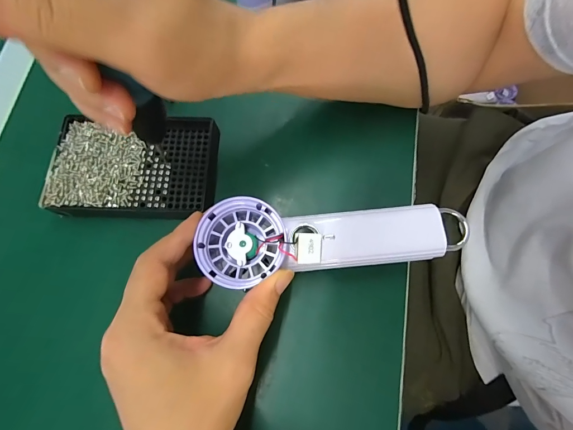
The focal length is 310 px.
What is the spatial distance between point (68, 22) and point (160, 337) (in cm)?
14.5

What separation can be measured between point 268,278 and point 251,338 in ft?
0.123

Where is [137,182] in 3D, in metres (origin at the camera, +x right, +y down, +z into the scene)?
(-0.128, -0.028, 0.270)

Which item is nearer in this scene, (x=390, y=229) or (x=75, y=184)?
(x=390, y=229)

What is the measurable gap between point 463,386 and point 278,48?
0.427 metres

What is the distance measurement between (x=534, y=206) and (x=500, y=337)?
0.404ft

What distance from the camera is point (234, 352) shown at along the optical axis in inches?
6.78

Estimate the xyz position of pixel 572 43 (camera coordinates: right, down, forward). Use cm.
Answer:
(19.3, -11.6, 21.1)

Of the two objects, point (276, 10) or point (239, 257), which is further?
point (239, 257)

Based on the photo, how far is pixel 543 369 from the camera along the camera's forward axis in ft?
0.792

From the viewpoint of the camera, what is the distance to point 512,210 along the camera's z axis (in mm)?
309

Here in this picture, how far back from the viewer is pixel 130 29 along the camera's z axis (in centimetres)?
12.3

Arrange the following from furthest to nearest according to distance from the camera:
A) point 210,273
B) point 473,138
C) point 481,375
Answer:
point 473,138 → point 481,375 → point 210,273

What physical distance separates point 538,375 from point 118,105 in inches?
13.29

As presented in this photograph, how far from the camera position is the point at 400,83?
0.807 feet

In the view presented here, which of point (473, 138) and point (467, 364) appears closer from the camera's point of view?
point (467, 364)

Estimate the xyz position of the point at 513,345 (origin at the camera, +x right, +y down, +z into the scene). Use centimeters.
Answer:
(19.7, 11.3, 27.1)

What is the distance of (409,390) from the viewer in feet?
1.261

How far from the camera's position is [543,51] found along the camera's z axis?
232mm

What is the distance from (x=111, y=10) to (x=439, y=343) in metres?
0.433

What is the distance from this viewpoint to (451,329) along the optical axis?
38.8 centimetres

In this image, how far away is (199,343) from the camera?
17.8 cm

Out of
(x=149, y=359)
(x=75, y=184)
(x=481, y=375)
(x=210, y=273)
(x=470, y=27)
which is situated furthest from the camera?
(x=481, y=375)
